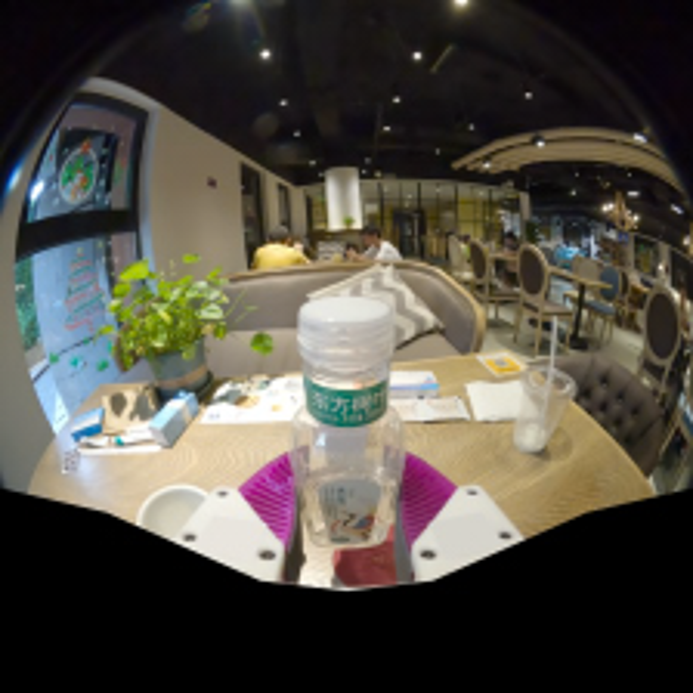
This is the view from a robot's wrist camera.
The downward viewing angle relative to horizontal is 24°.
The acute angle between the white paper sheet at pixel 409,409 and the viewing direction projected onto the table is 79°.
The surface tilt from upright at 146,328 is 36°.
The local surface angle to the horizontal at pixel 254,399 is 1°.
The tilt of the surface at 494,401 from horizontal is 0°.
